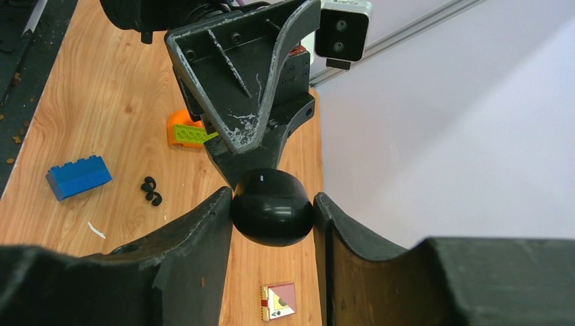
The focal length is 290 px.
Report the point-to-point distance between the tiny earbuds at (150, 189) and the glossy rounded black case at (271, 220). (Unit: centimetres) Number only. 42.7
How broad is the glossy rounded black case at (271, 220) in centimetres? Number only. 3.7
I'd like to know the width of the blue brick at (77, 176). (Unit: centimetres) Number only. 4.2
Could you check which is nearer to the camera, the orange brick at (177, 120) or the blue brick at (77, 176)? blue brick
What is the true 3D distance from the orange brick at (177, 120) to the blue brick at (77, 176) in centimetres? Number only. 20.6
